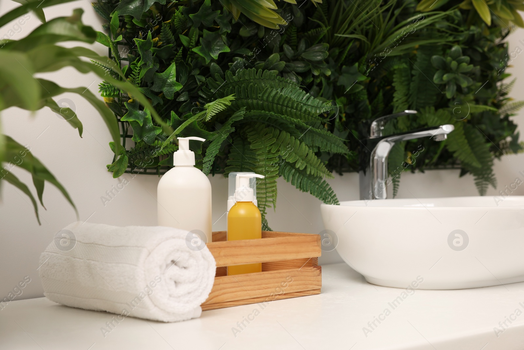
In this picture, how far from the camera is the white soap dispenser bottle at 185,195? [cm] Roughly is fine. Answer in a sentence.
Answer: In this image, the depth of the white soap dispenser bottle at 185,195 is roughly 99 cm.
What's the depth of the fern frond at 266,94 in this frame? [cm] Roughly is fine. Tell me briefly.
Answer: The fern frond at 266,94 sits 111 cm from the camera.
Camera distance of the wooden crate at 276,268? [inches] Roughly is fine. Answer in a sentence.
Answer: The distance between the lens and the wooden crate at 276,268 is 42 in.
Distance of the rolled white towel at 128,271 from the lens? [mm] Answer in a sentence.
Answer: The distance from the camera to the rolled white towel at 128,271 is 844 mm.
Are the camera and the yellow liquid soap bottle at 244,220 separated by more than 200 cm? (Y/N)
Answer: N.
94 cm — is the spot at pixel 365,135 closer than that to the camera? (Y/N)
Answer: N.
